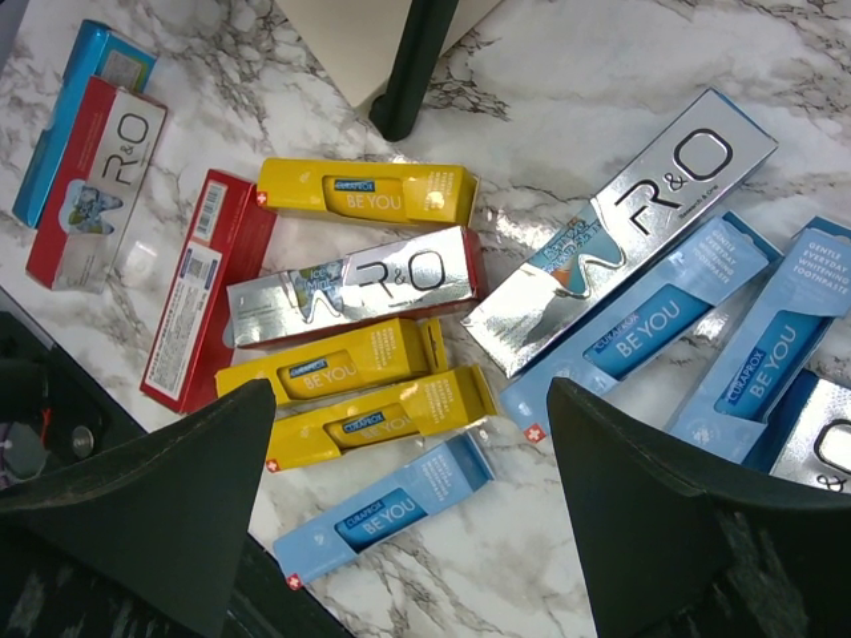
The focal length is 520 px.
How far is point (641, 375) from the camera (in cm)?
31.6
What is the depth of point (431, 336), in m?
0.357
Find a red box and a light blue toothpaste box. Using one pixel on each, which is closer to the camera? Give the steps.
Red box: at (229, 235), depth ≈ 38.7 cm
Light blue toothpaste box: at (805, 295), depth ≈ 25.8 cm
Comparison: 25.8 < 38.7
Closer: light blue toothpaste box
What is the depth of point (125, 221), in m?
0.482
